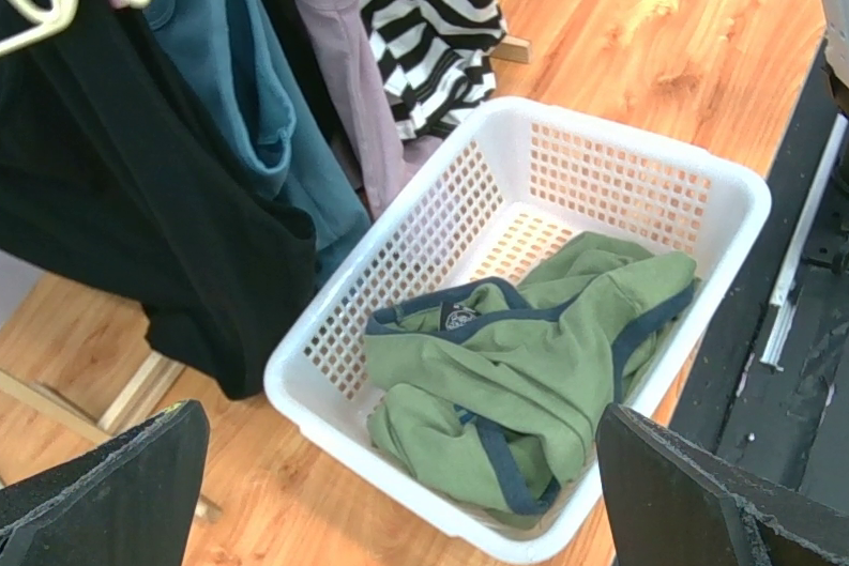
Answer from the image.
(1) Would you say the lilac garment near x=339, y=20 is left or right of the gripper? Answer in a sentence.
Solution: The side of the gripper that the lilac garment near x=339, y=20 is on is the left.
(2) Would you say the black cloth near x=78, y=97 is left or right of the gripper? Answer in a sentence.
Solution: The side of the gripper that the black cloth near x=78, y=97 is on is the left.
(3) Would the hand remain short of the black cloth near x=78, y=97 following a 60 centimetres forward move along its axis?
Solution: no
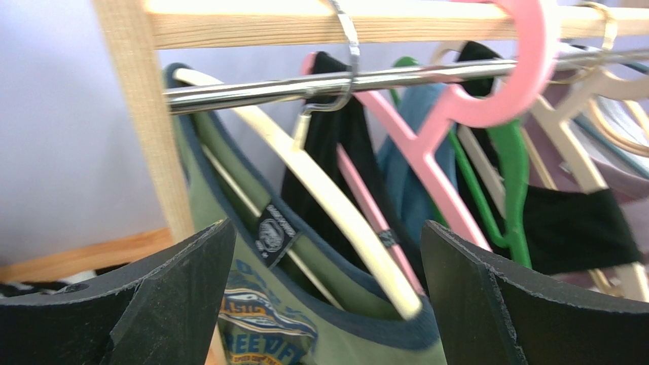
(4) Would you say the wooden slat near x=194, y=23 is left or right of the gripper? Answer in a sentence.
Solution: The side of the gripper that the wooden slat near x=194, y=23 is on is the left.
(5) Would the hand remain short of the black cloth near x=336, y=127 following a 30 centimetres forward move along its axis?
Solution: no
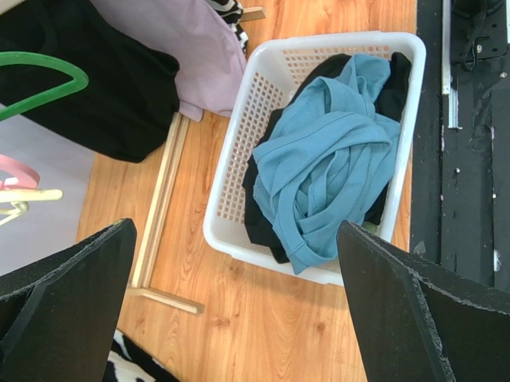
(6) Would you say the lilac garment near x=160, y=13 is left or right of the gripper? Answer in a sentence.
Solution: The side of the gripper that the lilac garment near x=160, y=13 is on is the left.
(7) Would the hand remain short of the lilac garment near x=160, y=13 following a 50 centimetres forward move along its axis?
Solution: no
